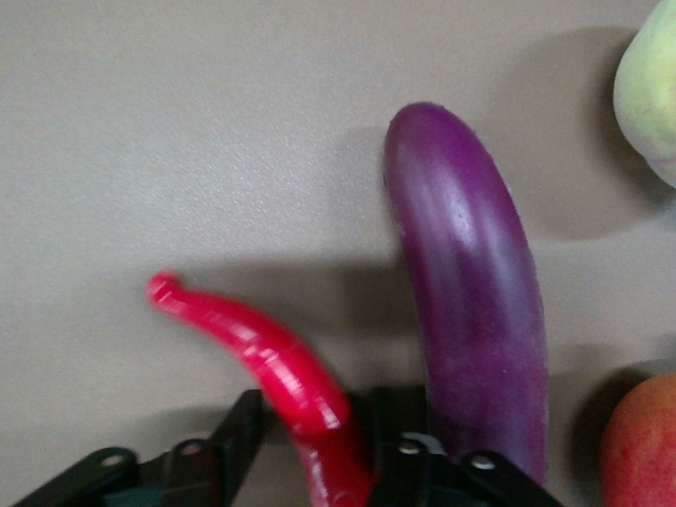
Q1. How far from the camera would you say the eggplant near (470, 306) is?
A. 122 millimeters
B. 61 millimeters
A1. A

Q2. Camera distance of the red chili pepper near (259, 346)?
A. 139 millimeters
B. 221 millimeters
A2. A

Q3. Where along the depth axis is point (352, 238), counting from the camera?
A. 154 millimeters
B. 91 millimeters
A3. A

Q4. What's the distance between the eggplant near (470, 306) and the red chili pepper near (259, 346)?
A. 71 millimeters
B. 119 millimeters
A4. A

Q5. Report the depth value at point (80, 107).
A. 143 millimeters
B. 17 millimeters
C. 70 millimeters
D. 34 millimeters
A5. A

